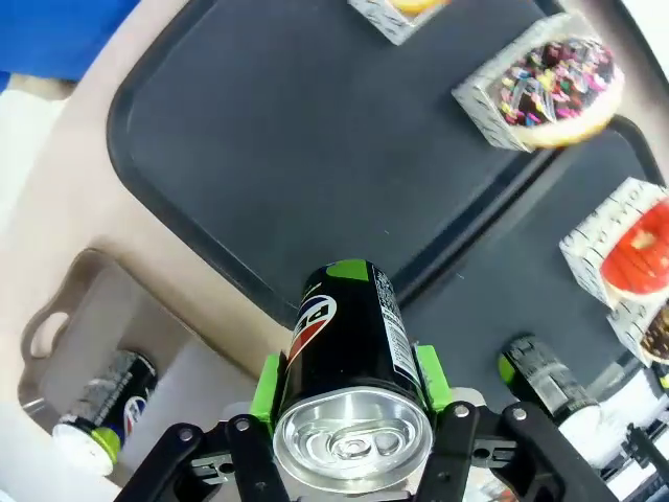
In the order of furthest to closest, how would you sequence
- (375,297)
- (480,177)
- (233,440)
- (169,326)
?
(169,326)
(480,177)
(375,297)
(233,440)

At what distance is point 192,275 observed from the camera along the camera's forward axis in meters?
0.289

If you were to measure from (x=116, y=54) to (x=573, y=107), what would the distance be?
31.3 centimetres

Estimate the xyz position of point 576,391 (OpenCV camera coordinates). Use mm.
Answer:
(179, 100, 228)

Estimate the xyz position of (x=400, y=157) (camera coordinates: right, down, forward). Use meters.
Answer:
(0.048, -0.071, 0.262)

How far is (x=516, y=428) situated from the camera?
0.292ft

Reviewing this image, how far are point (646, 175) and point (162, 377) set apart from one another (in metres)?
0.499

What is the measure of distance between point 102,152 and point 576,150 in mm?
383

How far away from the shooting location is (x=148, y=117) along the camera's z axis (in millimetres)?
246

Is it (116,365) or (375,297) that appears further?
(116,365)

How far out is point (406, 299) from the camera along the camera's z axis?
299 mm

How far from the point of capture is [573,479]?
0.214 ft

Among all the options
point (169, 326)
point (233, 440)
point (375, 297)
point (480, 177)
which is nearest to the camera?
point (233, 440)

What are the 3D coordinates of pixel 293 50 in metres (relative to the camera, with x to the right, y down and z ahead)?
(-0.028, -0.142, 0.235)

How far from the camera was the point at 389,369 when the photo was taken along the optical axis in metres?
0.112

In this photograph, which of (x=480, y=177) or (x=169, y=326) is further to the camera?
(x=169, y=326)

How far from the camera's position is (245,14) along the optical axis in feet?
0.736

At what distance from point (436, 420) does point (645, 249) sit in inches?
9.59

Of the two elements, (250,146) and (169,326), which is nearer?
(250,146)

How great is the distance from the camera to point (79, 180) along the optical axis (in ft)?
0.852

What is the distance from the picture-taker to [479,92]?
204mm

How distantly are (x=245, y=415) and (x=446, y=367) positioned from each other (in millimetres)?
260

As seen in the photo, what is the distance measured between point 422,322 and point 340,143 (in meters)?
0.159
